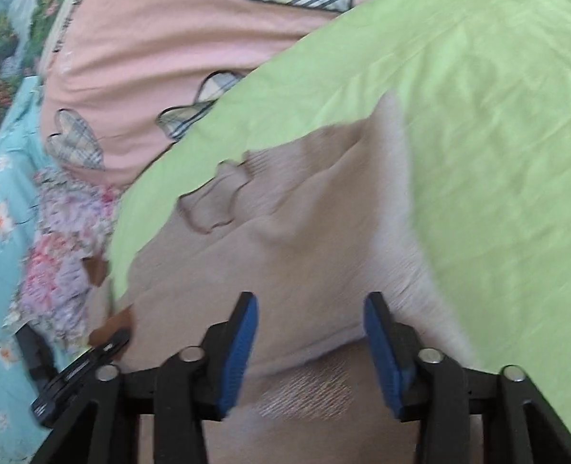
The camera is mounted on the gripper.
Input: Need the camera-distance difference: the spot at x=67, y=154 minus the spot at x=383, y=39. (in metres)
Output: ~0.30 meters
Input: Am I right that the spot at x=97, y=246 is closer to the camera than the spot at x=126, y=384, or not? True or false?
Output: false
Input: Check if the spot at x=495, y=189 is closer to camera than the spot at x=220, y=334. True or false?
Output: false
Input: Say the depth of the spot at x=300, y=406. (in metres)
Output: ~0.17 meters
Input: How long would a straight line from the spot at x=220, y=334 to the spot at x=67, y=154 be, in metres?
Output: ~0.74 meters
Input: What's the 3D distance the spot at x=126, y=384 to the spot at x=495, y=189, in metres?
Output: ~0.20 meters
